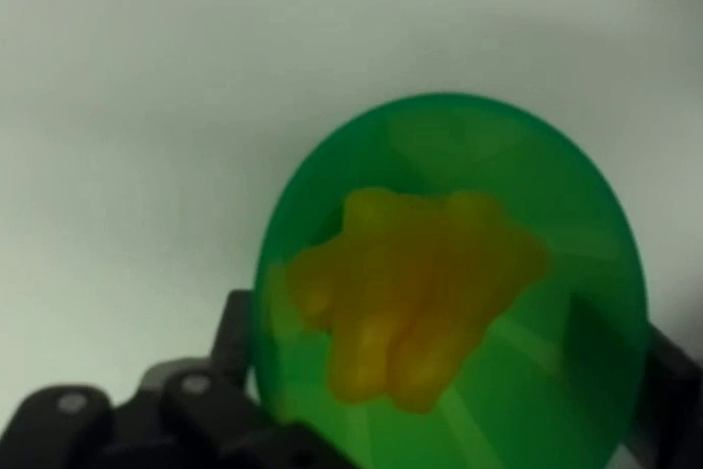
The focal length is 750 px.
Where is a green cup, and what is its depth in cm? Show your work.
Location: (520, 432)
Endpoints: (255, 293), (645, 293)
Size in the image = 645 - 255 = 390 px
Real size ≈ 7.7 cm
Depth = focal length * real size / size in the image = 750 * 7.7 / 390 = 14.8 cm
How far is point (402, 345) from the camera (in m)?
0.149
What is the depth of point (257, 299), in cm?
14.6
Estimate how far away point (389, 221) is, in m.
0.150
